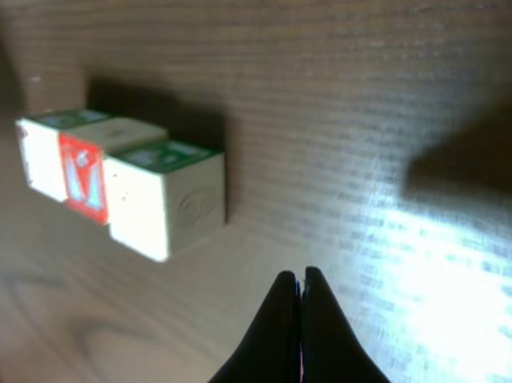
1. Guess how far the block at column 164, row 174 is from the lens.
127 mm
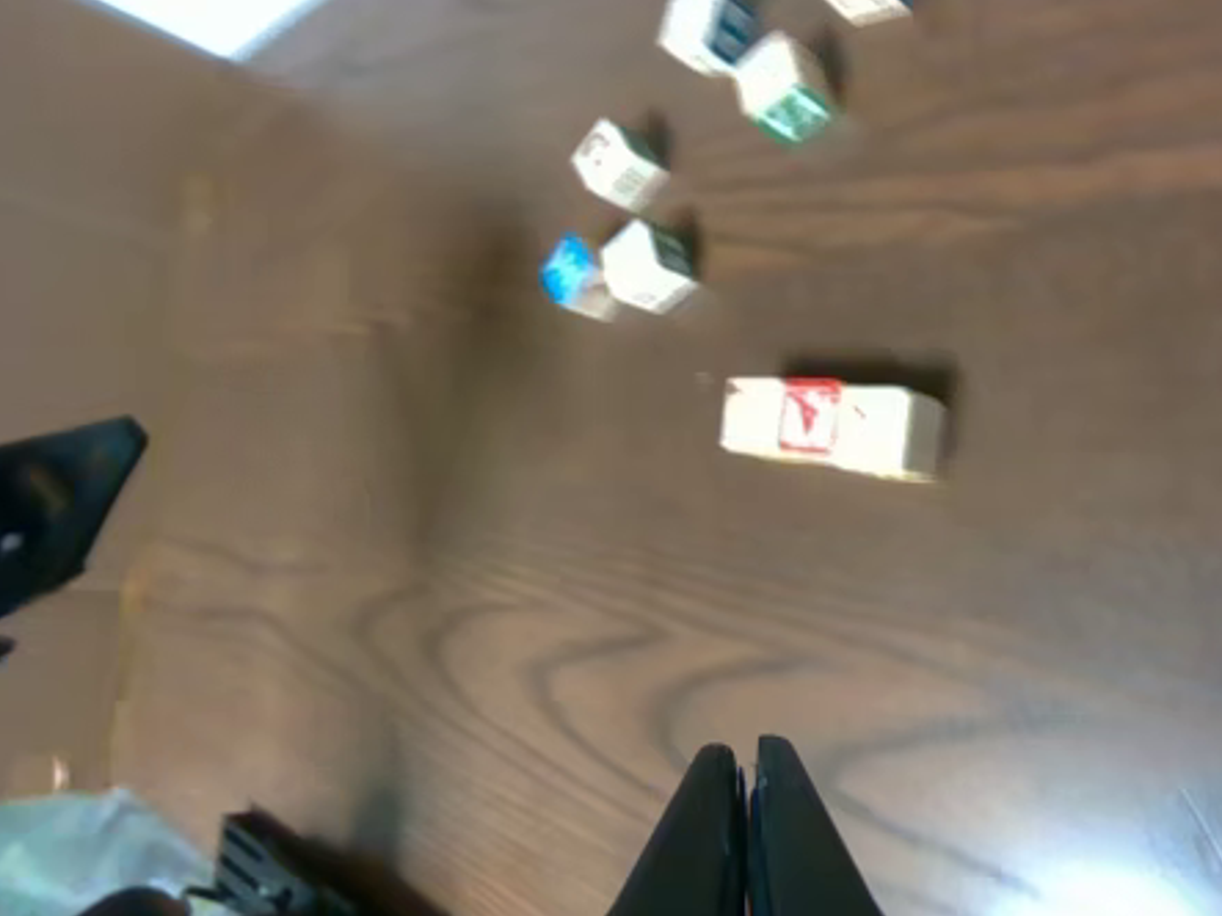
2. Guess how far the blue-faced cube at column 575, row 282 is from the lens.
468 mm
